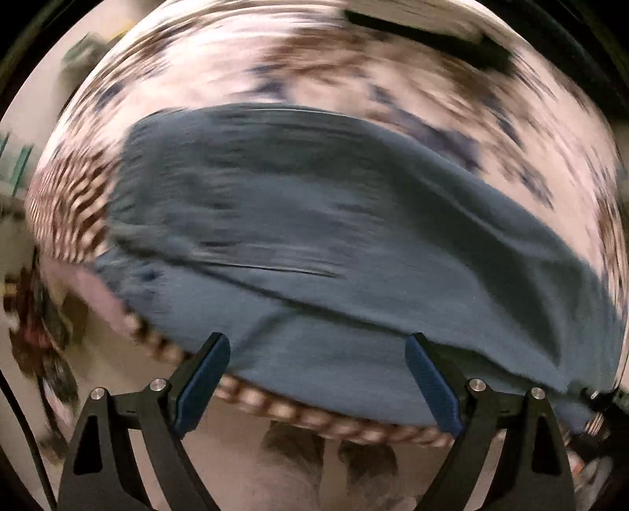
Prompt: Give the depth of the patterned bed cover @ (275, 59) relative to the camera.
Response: 0.237 metres

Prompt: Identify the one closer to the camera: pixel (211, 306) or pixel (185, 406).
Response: pixel (185, 406)

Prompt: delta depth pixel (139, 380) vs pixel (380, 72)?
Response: 0.372 metres

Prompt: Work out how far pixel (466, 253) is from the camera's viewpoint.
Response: 0.168 metres

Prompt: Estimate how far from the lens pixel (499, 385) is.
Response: 0.153 metres

